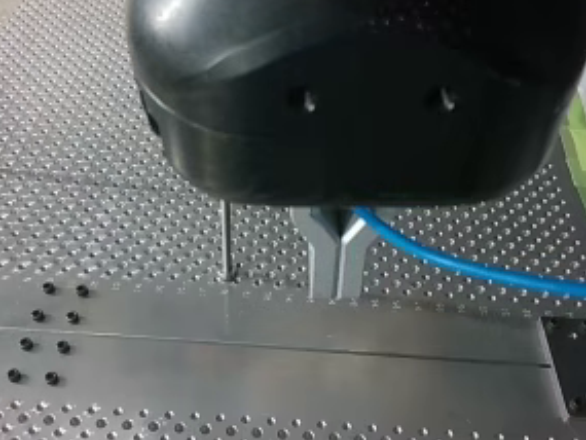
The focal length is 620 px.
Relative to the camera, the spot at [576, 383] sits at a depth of 21 inches.
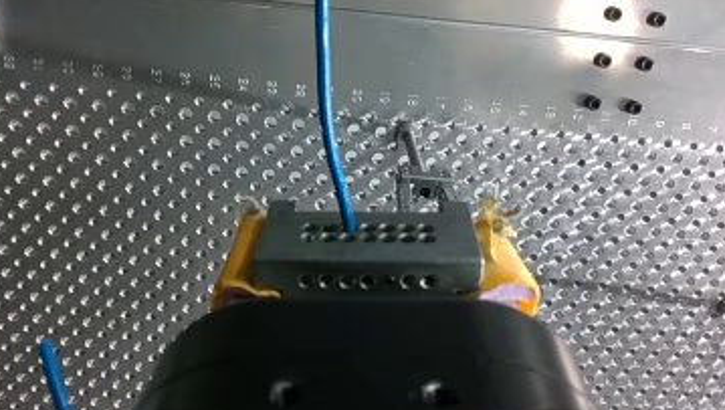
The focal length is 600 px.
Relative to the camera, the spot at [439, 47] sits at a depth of 16 inches.
